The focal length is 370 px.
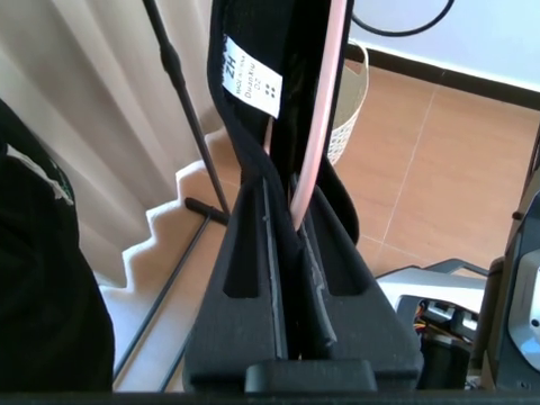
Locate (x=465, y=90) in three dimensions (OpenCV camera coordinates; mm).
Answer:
(843, -486, 1628)

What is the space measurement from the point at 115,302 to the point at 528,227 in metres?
1.268

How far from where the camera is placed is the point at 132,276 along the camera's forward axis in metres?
1.351

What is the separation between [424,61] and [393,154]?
45.0 cm

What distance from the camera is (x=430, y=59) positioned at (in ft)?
5.215

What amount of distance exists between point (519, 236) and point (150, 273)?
3.888ft

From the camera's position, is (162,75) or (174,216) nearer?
(162,75)

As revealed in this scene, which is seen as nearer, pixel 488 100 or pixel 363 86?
pixel 363 86

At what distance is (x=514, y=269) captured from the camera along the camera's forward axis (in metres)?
0.445

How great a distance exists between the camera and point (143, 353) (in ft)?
4.040

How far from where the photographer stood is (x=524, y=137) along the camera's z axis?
4.959 ft

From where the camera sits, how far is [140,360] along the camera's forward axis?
1.224 m

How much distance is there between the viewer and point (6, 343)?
354mm

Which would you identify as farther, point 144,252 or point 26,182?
point 144,252

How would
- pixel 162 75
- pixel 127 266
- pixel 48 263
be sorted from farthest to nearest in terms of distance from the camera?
1. pixel 127 266
2. pixel 162 75
3. pixel 48 263

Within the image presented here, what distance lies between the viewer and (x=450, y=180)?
1.460 m

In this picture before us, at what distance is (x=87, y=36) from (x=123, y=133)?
0.283m

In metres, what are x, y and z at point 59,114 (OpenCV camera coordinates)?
(-0.491, -0.206, 0.828)

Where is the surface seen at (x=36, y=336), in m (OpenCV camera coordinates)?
(-0.263, 0.151, 0.397)

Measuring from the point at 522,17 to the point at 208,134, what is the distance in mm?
1218

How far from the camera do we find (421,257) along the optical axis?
1338 millimetres

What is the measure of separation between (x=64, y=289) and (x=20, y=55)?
0.494 meters

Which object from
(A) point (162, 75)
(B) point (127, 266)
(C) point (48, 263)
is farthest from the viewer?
(B) point (127, 266)
